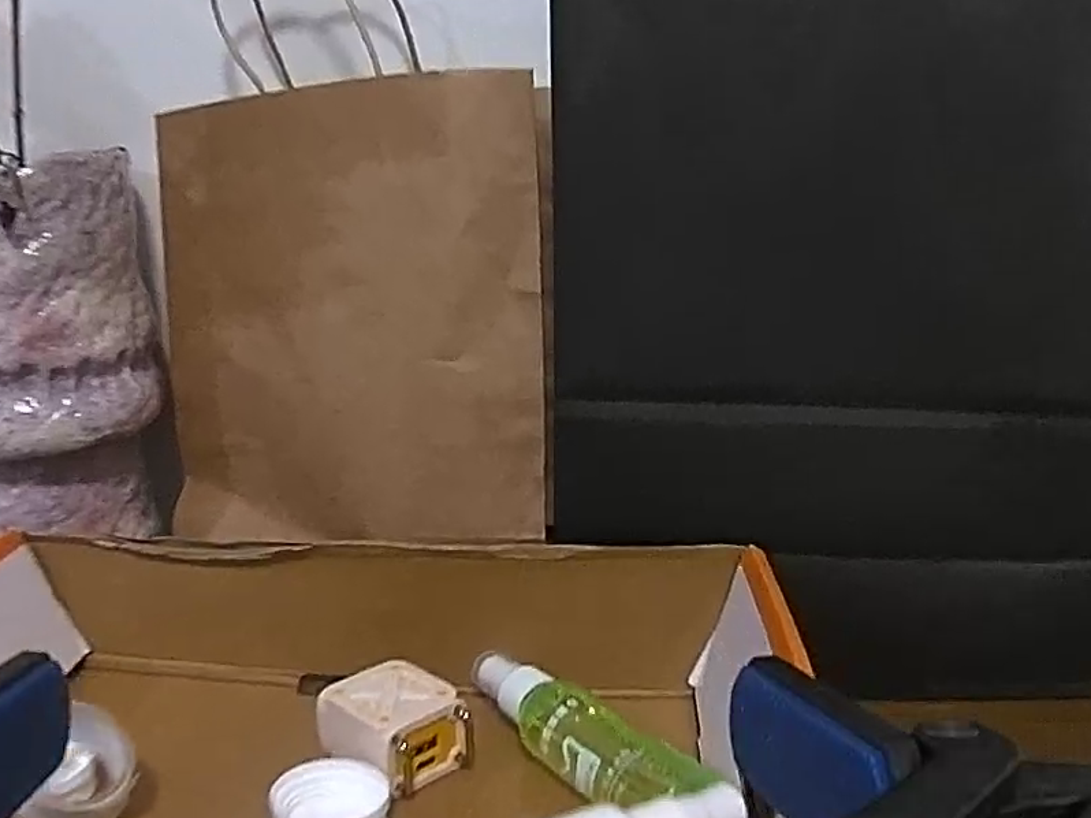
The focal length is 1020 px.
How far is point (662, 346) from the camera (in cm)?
39.4
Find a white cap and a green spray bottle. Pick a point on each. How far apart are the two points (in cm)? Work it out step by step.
White cap: pixel (330, 807), depth: about 33.1 cm
Green spray bottle: pixel (594, 743), depth: about 33.6 cm
Offset across the image: about 9.3 cm
Depth offset = 33.6 - 33.1 = 0.5 cm
Straight-line distance = sqrt(offset across the image^2 + depth offset^2) = sqrt(9.3^2 + 0.5^2) = 9.3 cm
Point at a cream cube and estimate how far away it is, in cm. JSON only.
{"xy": [395, 729], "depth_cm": 34.8}
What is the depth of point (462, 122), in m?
0.446
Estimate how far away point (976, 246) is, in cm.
34.6
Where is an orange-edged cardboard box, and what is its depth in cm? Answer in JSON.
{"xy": [758, 599], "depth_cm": 35.6}
